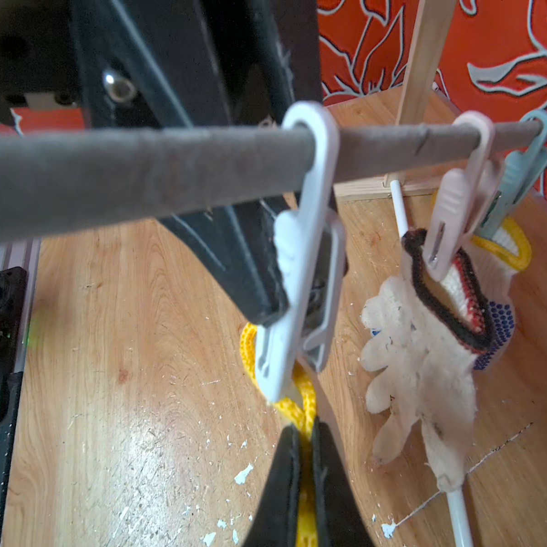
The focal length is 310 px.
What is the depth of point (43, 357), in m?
0.37
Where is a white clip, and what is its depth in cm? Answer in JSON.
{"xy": [301, 226], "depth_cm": 6.4}
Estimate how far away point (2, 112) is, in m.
0.09
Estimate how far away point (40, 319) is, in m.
0.40
